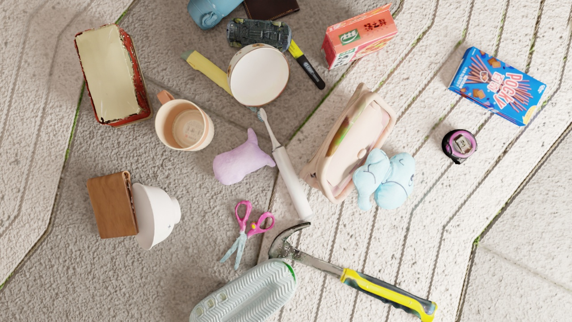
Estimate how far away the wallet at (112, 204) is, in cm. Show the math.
Edge pixels: (107, 174), (120, 237)
Physical size across the view: about 11.3 cm
Size in pixels = sqrt((120 - 107)^2 + (237 - 174)^2) = 64 px
Focal length: about 410 px
Depth = focal length * physical size / size in pixels = 410 * 11.3 / 64 = 72.4 cm
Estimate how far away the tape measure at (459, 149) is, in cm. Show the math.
Edge pixels: (445, 154), (471, 133)
Physical size across the view: about 6.2 cm
Size in pixels = sqrt((471 - 445)^2 + (154 - 133)^2) = 33 px
Depth = focal length * physical size / size in pixels = 410 * 6.2 / 33 = 77.0 cm
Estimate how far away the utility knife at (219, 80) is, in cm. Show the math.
Edge pixels: (181, 54), (257, 109)
Physical size across the view: about 17.4 cm
Size in pixels = sqrt((257 - 181)^2 + (109 - 54)^2) = 94 px
Depth = focal length * physical size / size in pixels = 410 * 17.4 / 94 = 75.9 cm
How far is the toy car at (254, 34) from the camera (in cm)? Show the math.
Edge pixels: (226, 31), (291, 37)
Physical size across the view: about 11.9 cm
Size in pixels = sqrt((291 - 226)^2 + (37 - 31)^2) = 65 px
Depth = focal length * physical size / size in pixels = 410 * 11.9 / 65 = 75.1 cm
